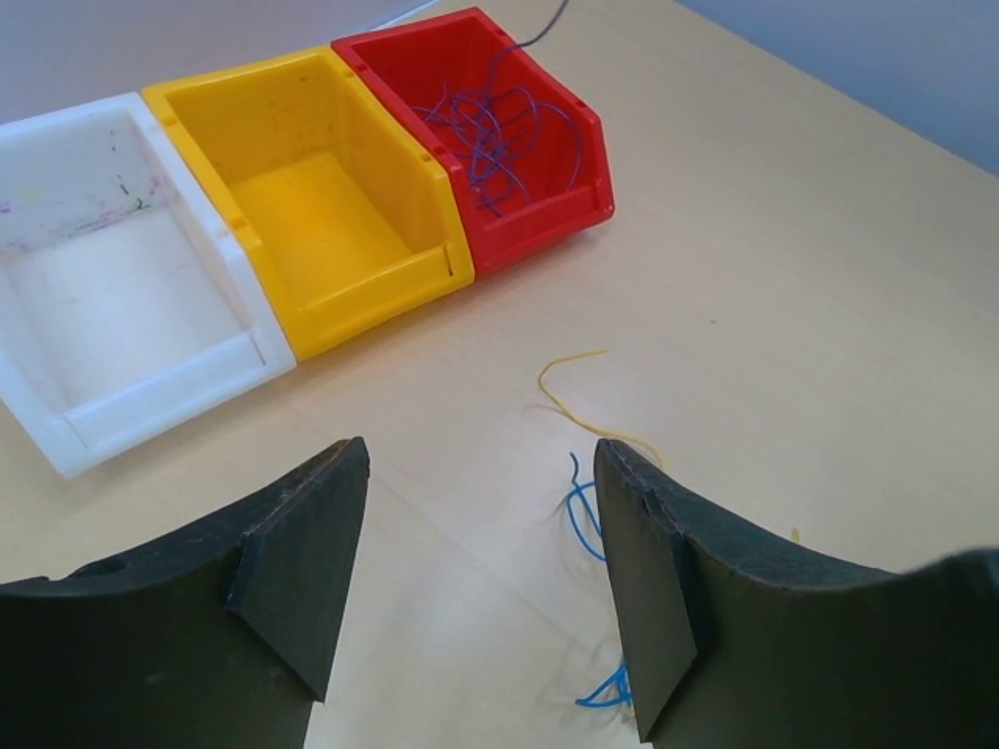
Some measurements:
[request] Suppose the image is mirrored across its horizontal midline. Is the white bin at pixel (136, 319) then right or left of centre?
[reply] Left.
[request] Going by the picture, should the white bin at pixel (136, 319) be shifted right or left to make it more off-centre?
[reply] Left.
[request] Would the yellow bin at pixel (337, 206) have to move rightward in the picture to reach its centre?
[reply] Yes.
